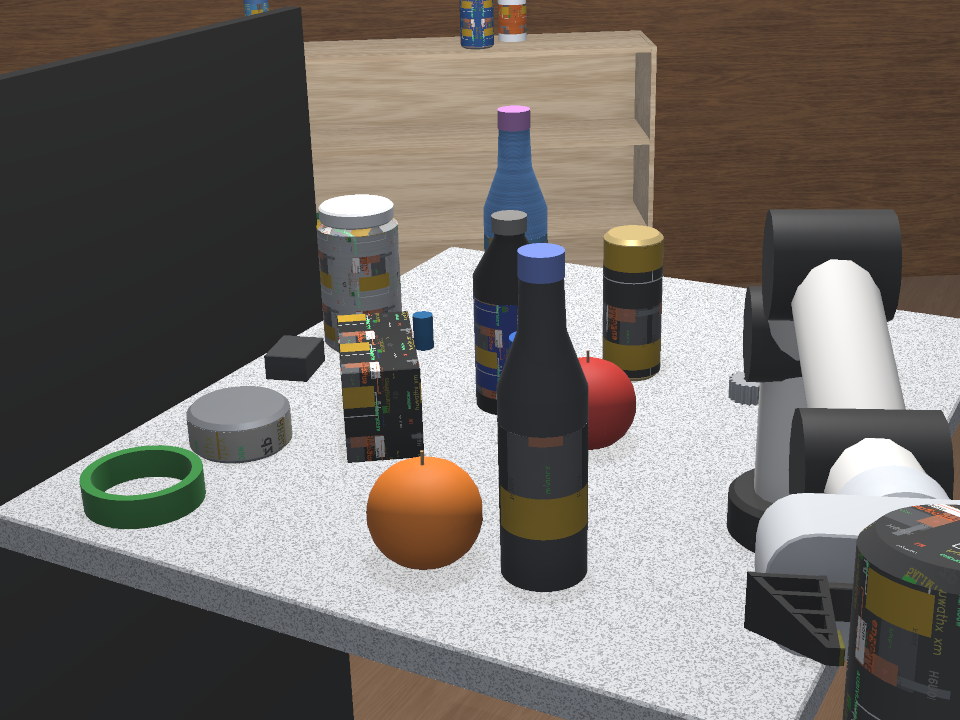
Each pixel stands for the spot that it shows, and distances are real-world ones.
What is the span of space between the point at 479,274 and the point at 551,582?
0.32 meters

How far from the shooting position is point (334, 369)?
1.28 meters

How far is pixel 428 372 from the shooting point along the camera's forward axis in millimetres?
1272

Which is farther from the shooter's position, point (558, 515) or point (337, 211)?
point (337, 211)

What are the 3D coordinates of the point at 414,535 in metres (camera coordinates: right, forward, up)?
(-0.044, 0.908, -0.117)

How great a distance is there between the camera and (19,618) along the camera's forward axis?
4.496ft

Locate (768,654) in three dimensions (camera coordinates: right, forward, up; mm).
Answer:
(179, 845, -182)

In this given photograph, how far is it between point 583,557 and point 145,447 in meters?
0.38

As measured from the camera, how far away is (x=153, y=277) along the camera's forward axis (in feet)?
4.81

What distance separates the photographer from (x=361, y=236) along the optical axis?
126.3cm

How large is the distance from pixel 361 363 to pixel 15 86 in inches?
17.72

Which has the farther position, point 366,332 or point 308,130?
point 308,130

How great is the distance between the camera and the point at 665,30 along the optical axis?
3831 mm

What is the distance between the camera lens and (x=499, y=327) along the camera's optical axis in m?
1.15

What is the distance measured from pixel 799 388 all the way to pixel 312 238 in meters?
0.93

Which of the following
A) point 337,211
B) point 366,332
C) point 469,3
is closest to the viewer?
point 366,332

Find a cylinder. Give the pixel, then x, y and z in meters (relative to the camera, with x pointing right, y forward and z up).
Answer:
(423, 330), at (-0.054, 1.314, 0.028)

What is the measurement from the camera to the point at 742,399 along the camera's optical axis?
1.19m
